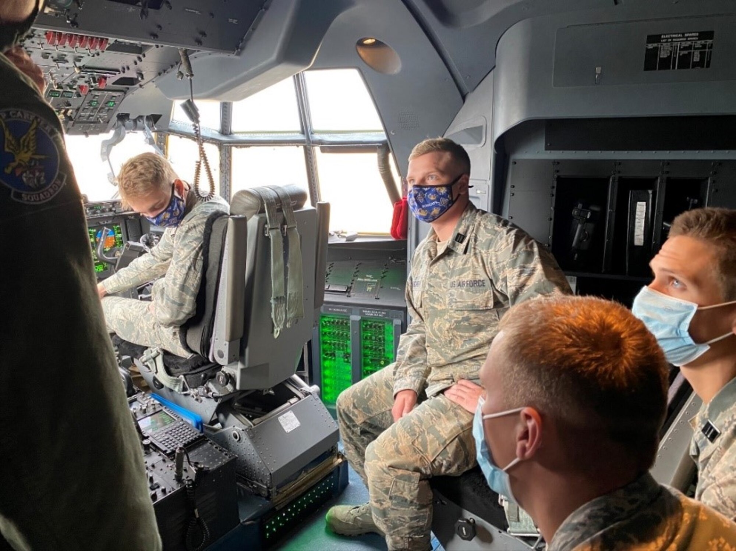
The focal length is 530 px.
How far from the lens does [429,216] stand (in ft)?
8.14

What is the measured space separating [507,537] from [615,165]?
77.5 inches

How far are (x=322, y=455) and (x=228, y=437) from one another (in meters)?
0.53

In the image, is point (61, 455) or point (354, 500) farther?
point (354, 500)

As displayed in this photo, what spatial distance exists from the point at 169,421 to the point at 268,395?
58 cm

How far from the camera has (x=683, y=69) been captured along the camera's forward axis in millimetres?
2443

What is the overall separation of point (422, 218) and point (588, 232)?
109cm

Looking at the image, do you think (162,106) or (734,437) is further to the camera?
(162,106)

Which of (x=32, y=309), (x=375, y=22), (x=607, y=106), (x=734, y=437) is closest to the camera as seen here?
(x=32, y=309)

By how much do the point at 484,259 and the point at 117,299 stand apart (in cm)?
213

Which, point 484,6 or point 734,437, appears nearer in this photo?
point 734,437

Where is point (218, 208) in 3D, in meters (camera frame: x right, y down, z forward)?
(-0.77, -0.35, 2.74)

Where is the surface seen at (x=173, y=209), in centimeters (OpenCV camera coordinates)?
(-101, -34, 273)

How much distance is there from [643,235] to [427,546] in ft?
6.35

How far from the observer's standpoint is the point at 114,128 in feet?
13.5

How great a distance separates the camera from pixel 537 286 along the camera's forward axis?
2072mm

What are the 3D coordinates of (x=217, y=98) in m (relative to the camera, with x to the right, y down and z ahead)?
(-1.00, -1.17, 3.50)

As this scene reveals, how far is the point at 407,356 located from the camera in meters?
2.50

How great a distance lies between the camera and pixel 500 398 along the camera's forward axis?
92 cm

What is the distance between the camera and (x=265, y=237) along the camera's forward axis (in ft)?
8.26

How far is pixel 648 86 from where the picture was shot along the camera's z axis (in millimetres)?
2492

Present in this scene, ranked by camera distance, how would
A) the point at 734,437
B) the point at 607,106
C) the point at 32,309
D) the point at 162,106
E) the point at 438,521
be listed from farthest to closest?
the point at 162,106, the point at 607,106, the point at 438,521, the point at 734,437, the point at 32,309

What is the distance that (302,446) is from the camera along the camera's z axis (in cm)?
278
